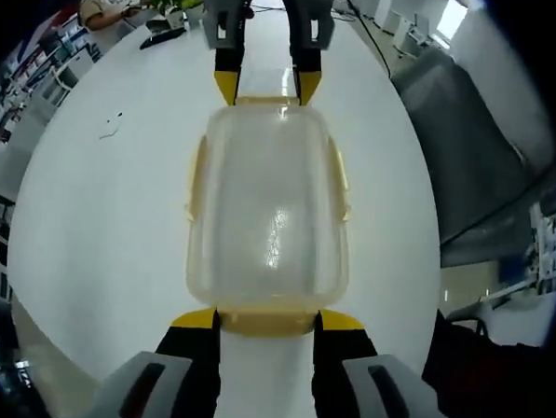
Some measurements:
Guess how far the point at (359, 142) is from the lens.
~26.5 centimeters.

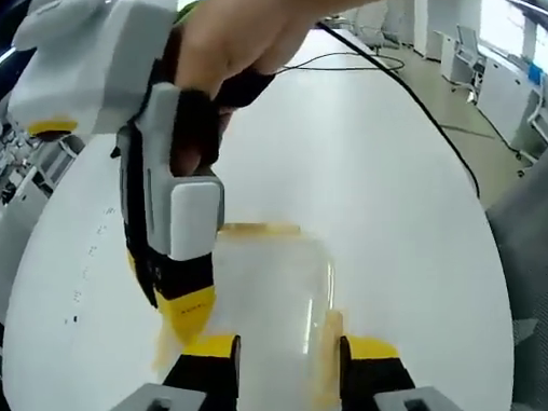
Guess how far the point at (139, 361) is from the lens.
~17.5 centimeters.

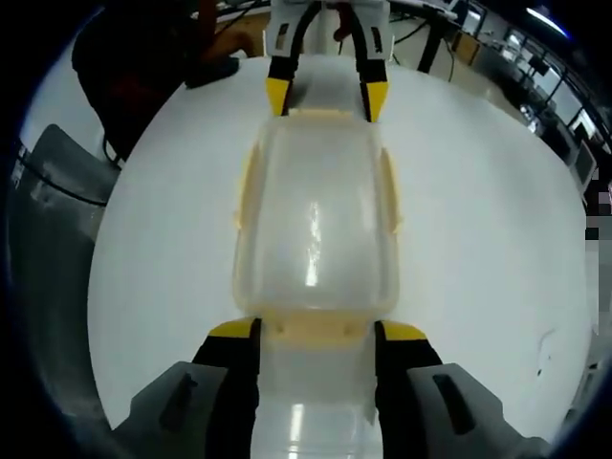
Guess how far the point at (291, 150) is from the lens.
~16.3 centimeters.

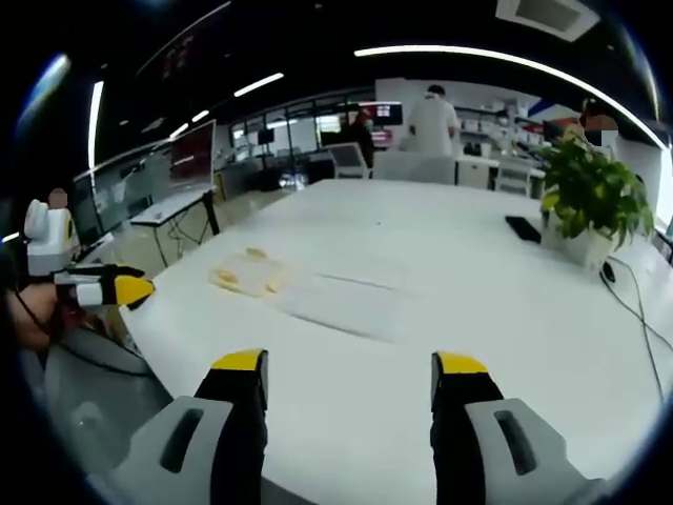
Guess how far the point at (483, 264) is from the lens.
~39.6 centimeters.

